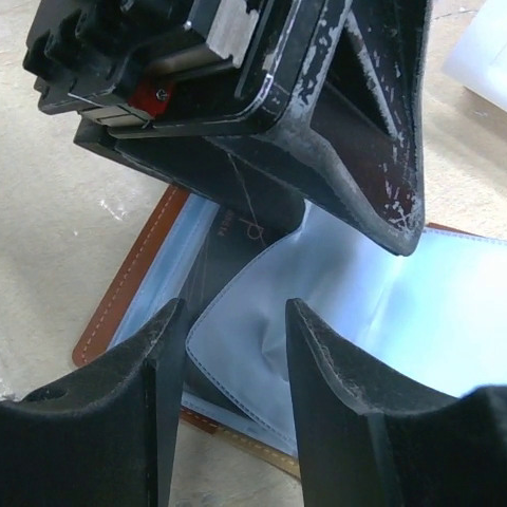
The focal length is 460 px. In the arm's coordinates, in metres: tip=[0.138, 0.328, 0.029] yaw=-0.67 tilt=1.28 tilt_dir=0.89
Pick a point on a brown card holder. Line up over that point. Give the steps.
Brown card holder: at (109, 314)
Where the gripper would land: (235, 307)
Error right in the image ≈ -0.047 m
Error up in the image ≈ 0.003 m
Image right, in the arm's axes = (cos(yaw), sin(yaw)) = (cos(-0.67), sin(-0.67)) = (0.784, -0.621)
Image up, in the arm's axes = (-sin(yaw), cos(yaw)) = (0.621, 0.784)
Move = error right × image right + error up × image up = -0.047 × (0.784, -0.621) + 0.003 × (0.621, 0.784) = (-0.035, 0.032) m
Target = tip + move = (0.138, 0.328) + (-0.035, 0.032) = (0.103, 0.360) m
Distance to move = √((-0.035)² + 0.032²) = 0.047 m
Lined up already (within 0.02 m)? 0.047 ≥ 0.02, so no
